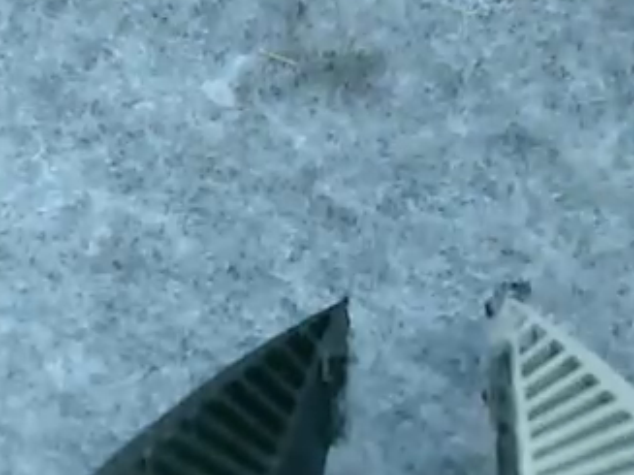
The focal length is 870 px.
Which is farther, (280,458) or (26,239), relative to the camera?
(26,239)

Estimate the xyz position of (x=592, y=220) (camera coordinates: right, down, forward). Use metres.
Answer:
(0.040, -0.003, 0.125)

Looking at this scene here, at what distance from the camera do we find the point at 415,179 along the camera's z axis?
13.0cm

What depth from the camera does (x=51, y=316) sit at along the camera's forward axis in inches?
5.55

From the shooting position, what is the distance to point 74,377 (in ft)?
0.460

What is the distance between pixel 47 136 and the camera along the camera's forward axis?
0.461 ft

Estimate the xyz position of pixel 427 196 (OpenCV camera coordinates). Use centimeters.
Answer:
(1.6, -0.6, 12.9)

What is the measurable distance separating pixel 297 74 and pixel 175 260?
34 mm

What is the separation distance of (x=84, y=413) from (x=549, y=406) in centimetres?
7.5

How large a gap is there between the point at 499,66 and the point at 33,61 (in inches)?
2.86

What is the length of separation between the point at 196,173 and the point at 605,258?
0.063 m

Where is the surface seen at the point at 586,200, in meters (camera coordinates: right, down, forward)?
(0.039, -0.005, 0.125)

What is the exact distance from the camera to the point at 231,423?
0.106 metres

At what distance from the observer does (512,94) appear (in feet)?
0.416

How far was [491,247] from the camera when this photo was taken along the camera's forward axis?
0.128m

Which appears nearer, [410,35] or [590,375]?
[590,375]

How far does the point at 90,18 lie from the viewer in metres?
0.138

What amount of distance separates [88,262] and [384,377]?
1.94 inches

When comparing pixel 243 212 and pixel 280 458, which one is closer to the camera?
pixel 280 458

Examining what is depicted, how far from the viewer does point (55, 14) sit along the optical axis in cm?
14.0
